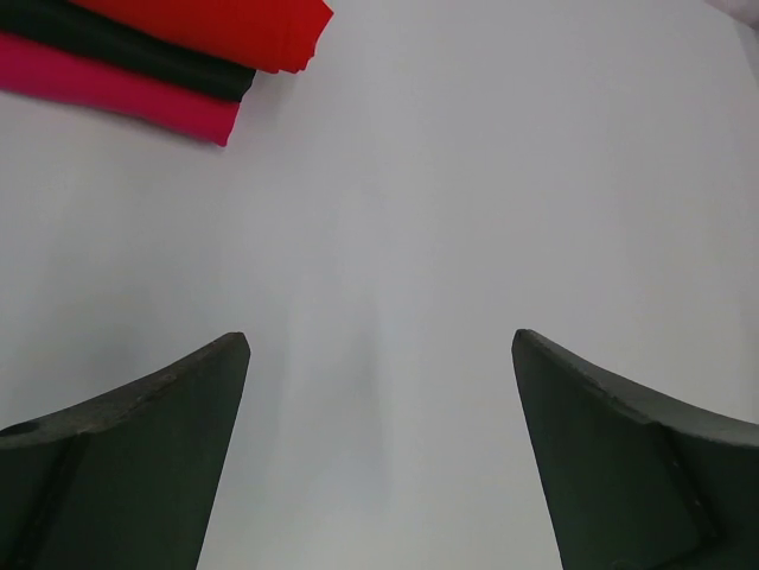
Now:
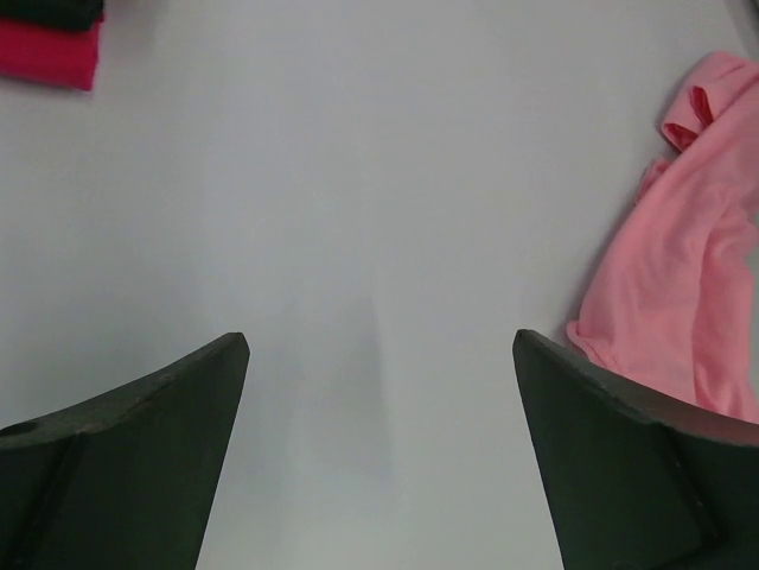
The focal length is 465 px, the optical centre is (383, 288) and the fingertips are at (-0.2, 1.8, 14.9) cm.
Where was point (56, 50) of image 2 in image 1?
[209, 113]
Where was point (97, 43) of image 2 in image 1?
[238, 109]
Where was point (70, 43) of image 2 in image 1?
[221, 110]
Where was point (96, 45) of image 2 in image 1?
[237, 111]
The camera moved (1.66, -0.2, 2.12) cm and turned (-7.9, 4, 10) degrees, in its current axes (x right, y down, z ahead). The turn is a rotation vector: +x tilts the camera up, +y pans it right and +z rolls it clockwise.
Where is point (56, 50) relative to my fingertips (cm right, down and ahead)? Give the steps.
Match in image 1: (209, 113)
Lens distortion: small
Without the rotation = (209, 113) rotated by (7.9, -4, -10) degrees = (122, 68)
Disparity in x = 122 - 56 = 66 px
Pixels from centre = 122 - 383 = -261 px
Depth = (focal length * move right - pixels from centre * move ahead) / disparity = (465 * 1.66 - (-261) * 2.12) / 66 = (771.9 - (-553.32)) / 66 = 1325.22 / 66 = 20.1 cm
Right of the camera ~ -14.4 cm
Down from the camera ~ -10.5 cm
Offset = (right, down, depth) - fingertips = (-14.4, -10.5, 20.1) - (-0.2, 1.8, 14.9) = (-14.2, -12.3, 5.2) cm
Between the fingers? no
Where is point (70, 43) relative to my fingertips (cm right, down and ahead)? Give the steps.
Match in image 1: (221, 110)
Lens distortion: small
Without the rotation = (221, 110) rotated by (7.9, -4, -10) degrees = (135, 63)
Disparity in x = 135 - 70 = 65 px
Pixels from centre = 135 - 383 = -248 px
Depth = (focal length * move right - pixels from centre * move ahead) / disparity = (465 * 1.66 - (-248) * 2.12) / 65 = (771.9 - (-525.76)) / 65 = 1297.66 / 65 = 20.0 cm
Right of the camera ~ -13.6 cm
Down from the camera ~ -10.7 cm
Offset = (right, down, depth) - fingertips = (-13.6, -10.7, 20.0) - (-0.2, 1.8, 14.9) = (-13.4, -12.5, 5.1) cm
Between the fingers? no
